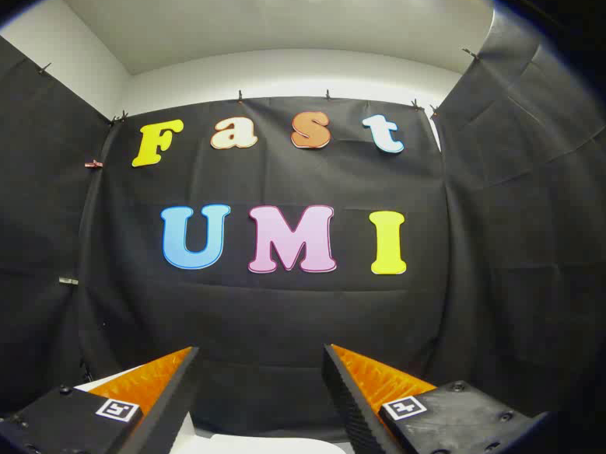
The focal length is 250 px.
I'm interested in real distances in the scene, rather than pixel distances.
Q: Based on this photo, what's the distance between pixel column 421, row 222 and pixel column 216, row 179? No need to be exact. Use a full sentence.
A: Pixel column 421, row 222 and pixel column 216, row 179 are 101 cm apart.
Q: Distance of pixel column 421, row 222 from the lens? No need to be exact. Use a full sentence.
A: From the viewpoint of this photo, pixel column 421, row 222 is 112 cm away.
Q: Looking from the camera, how much further away is pixel column 216, row 179 than pixel column 423, row 354? No need to be exact. Use a full sentence.
A: Measured from the camera, pixel column 216, row 179 sits behind pixel column 423, row 354 by 28 cm.
